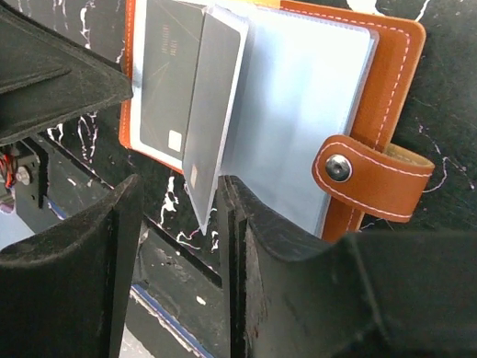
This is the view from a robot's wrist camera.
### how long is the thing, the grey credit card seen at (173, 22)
8.3 cm.

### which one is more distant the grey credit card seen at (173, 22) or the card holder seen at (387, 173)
The grey credit card.

